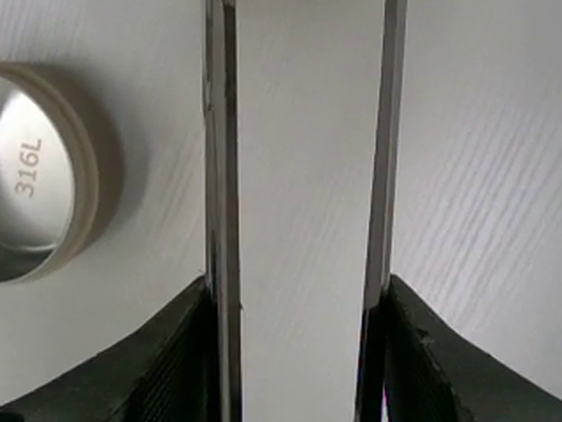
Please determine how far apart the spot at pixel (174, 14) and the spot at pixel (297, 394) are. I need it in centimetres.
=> 22.1
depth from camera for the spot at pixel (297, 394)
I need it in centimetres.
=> 39.6
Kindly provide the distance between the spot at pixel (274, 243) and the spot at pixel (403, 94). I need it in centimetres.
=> 10.6
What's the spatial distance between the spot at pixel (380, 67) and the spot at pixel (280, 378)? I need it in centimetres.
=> 18.3
